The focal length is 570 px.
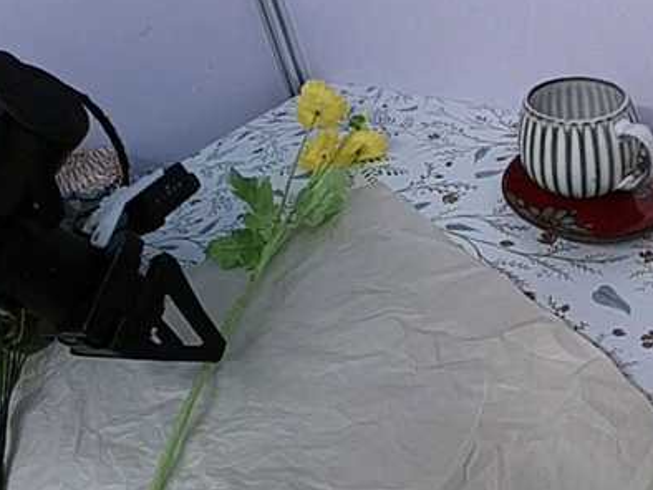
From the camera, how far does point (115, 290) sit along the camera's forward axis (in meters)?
0.294

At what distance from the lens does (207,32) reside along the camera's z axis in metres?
0.768

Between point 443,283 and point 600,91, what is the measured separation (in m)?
0.207

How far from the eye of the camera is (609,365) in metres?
0.290

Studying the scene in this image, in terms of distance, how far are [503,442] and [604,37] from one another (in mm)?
378

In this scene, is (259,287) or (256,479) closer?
(256,479)

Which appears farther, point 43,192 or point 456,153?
point 456,153

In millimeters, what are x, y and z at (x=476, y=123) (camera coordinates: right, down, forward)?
(164, -132, 593)

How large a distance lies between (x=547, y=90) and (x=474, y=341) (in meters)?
0.225

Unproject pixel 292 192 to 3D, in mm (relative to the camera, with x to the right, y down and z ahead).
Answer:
(-35, -54, 580)

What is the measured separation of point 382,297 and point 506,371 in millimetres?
118

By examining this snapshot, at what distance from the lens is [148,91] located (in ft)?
2.441

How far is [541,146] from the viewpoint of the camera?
402 millimetres

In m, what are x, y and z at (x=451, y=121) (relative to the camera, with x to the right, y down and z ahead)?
(0.141, -0.138, 0.616)

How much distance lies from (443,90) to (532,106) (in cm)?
25.0

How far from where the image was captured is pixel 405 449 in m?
0.298

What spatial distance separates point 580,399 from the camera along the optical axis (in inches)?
11.17

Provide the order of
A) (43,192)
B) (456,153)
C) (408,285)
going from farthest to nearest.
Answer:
(456,153)
(408,285)
(43,192)

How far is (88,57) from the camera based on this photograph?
675mm

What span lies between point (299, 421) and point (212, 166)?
0.434m

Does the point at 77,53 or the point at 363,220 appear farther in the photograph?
the point at 77,53

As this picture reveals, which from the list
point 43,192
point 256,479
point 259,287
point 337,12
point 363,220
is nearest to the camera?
point 43,192

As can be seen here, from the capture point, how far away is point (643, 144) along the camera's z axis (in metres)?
0.354
